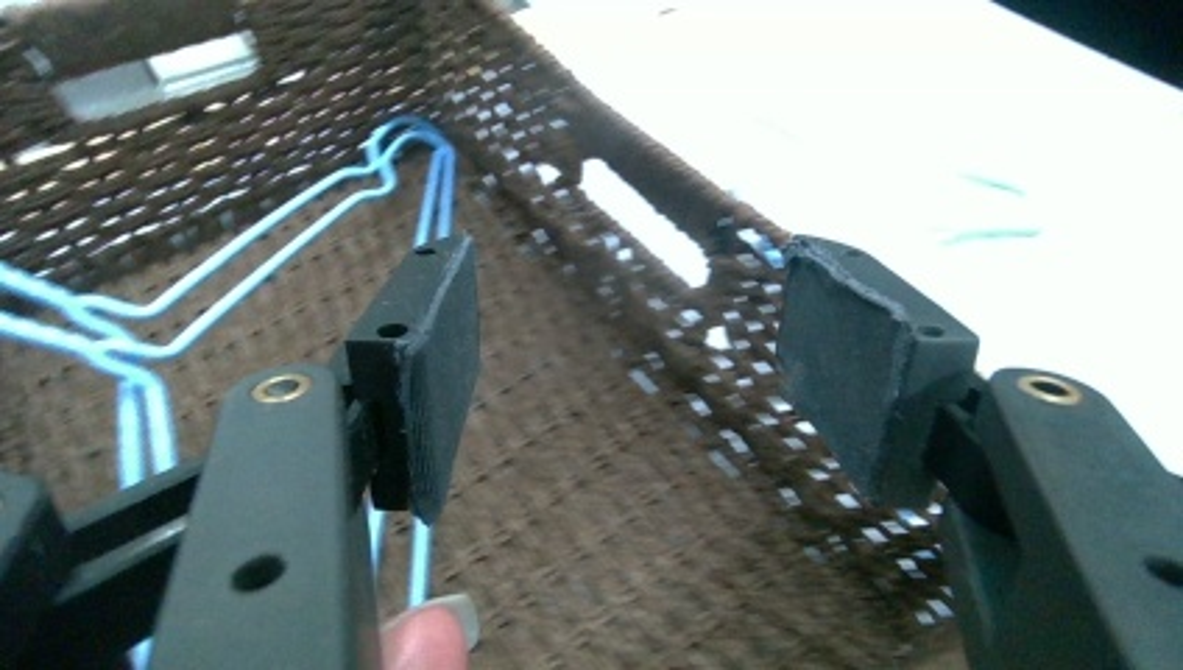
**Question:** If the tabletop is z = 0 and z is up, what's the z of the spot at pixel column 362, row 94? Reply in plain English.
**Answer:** The spot at pixel column 362, row 94 is 41 millimeters above the tabletop.

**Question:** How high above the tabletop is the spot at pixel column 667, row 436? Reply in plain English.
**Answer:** Relative to the tabletop, the height of the spot at pixel column 667, row 436 is 0 millimeters.

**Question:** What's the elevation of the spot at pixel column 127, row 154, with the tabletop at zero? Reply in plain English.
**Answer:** The spot at pixel column 127, row 154 is 49 millimeters above the tabletop.

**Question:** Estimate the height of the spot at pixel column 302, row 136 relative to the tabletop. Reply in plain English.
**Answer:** Measured up from the tabletop, the spot at pixel column 302, row 136 is at 28 millimeters.

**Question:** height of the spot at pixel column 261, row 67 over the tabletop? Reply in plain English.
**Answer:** Relative to the tabletop, the height of the spot at pixel column 261, row 67 is 71 millimeters.

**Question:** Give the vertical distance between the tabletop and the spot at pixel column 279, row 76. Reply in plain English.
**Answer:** The spot at pixel column 279, row 76 is 64 millimeters above the tabletop.

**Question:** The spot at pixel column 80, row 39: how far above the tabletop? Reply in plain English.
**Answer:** Relative to the tabletop, the height of the spot at pixel column 80, row 39 is 102 millimeters.

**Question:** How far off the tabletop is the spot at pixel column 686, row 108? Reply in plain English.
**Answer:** Relative to the tabletop, the height of the spot at pixel column 686, row 108 is 0 millimeters.

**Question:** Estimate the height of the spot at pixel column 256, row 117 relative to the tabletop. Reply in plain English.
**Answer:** The spot at pixel column 256, row 117 is 47 millimeters above the tabletop.

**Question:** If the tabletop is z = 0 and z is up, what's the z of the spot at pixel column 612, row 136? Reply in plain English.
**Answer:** Measured up from the tabletop, the spot at pixel column 612, row 136 is at 98 millimeters.

